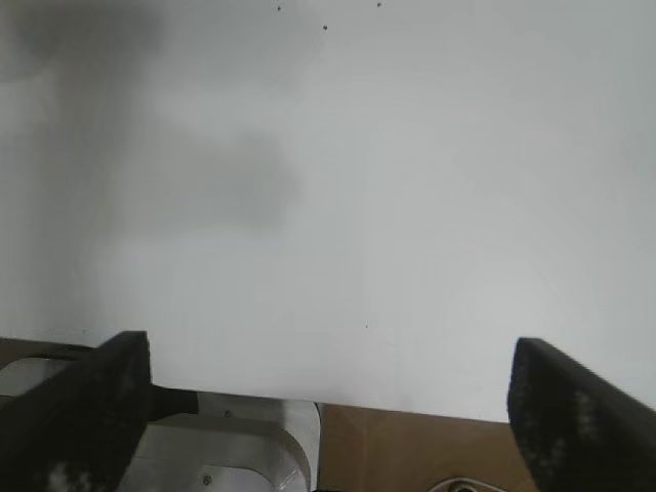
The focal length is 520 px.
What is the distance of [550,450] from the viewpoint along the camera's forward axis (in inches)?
4.06

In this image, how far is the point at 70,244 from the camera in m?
0.367

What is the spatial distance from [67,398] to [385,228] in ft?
0.931

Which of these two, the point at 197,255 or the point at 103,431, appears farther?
the point at 197,255

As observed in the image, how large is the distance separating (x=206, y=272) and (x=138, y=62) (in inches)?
5.96

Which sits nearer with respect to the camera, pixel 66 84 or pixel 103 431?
pixel 103 431

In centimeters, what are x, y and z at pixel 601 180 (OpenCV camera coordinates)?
(17.8, -3.6, 35.1)

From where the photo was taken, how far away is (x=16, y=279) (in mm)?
370

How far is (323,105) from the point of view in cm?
35.8

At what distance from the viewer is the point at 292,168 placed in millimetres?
360

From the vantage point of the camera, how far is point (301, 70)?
14.09 inches

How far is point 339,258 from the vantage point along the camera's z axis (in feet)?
1.178

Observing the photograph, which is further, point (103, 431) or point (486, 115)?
point (486, 115)

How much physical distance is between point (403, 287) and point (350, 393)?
8.1 cm

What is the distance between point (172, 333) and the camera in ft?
1.197

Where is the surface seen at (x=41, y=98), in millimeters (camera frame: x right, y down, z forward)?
(-200, -94, 367)

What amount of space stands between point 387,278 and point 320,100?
12.9cm

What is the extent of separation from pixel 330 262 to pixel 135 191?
14.3cm

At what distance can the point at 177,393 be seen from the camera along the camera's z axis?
0.379m

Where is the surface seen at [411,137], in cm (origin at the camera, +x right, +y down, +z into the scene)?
(5.4, -6.5, 35.6)

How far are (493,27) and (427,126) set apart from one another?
7.7 centimetres
